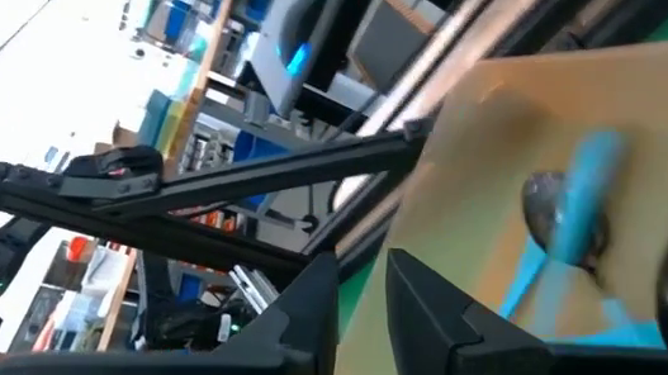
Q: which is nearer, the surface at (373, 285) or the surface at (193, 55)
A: surface at (373, 285)
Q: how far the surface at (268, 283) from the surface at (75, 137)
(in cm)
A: 400
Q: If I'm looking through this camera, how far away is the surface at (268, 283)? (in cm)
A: 37
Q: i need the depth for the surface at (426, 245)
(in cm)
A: 25
